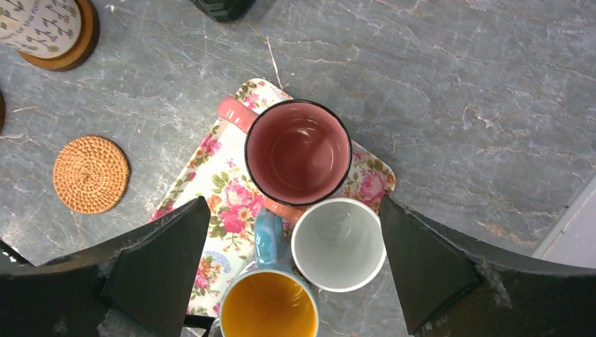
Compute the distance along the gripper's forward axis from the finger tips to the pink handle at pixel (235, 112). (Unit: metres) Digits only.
0.117
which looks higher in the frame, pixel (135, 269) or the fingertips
the fingertips
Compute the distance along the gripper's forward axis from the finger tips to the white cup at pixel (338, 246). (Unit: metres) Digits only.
0.068
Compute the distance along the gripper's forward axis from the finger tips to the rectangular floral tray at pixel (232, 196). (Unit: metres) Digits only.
0.126
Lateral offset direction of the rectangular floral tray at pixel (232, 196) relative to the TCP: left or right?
left
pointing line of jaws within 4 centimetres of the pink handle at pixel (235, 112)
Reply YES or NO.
NO
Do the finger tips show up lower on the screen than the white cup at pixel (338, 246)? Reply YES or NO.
NO
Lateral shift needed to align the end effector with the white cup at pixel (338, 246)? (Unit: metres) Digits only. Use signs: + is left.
-0.049
